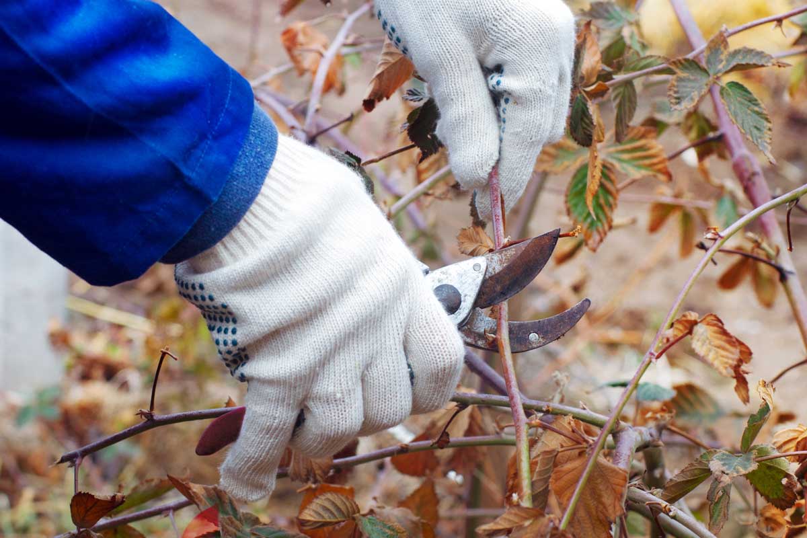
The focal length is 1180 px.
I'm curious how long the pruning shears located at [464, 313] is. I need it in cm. Approx. 19.5 cm.
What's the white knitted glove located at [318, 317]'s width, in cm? Approx. 10.8 cm.
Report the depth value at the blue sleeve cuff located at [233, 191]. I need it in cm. Approx. 55.1 cm.
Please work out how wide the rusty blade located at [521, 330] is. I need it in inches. Approx. 0.6 in.
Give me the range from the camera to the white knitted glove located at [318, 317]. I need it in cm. Approx. 54.0 cm.
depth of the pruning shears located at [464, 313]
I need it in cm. Approx. 56.9 cm.
